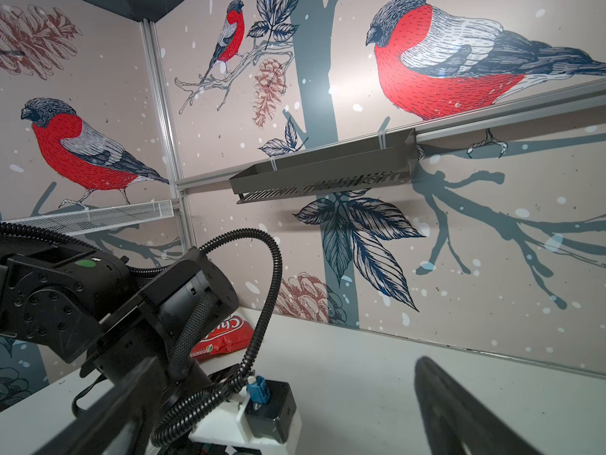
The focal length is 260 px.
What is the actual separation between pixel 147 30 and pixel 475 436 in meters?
1.181

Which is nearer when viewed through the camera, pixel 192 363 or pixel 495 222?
pixel 192 363

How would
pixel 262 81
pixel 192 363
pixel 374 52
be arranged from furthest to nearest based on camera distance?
pixel 262 81
pixel 374 52
pixel 192 363

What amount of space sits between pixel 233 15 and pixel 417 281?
0.826 m

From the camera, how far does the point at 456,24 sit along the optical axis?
476mm

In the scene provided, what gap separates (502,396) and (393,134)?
446mm

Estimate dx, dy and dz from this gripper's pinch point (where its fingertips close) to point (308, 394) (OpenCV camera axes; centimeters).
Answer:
(1.5, 23.3, 37.1)

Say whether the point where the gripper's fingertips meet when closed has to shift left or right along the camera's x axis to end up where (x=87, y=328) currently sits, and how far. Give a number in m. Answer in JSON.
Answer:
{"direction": "left", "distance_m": 0.163}

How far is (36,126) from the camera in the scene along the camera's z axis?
614 mm

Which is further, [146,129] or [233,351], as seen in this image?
[146,129]

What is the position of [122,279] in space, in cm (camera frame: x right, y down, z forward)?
(-18.1, 4.9, 24.5)

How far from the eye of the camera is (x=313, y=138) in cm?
66.0

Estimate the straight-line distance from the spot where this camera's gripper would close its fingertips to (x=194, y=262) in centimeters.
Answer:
15.8

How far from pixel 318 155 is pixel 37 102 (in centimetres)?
74.2

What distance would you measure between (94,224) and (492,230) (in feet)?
3.191

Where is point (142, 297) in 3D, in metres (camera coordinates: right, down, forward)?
(-0.142, 0.058, 0.217)

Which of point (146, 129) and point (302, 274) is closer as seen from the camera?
point (302, 274)

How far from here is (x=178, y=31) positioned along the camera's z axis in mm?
811

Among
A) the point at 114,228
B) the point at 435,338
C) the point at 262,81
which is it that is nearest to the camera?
the point at 435,338

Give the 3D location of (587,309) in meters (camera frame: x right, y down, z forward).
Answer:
(0.478, 0.129, 0.463)

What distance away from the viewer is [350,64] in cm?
58.3

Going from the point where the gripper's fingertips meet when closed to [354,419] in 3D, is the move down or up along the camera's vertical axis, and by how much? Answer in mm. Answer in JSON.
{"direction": "down", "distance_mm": 232}

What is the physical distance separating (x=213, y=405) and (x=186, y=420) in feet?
0.082

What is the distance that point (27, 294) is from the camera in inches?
7.23

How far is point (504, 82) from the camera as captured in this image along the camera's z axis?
458mm

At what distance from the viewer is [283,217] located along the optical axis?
75.5 cm

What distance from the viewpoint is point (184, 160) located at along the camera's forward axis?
2.986ft
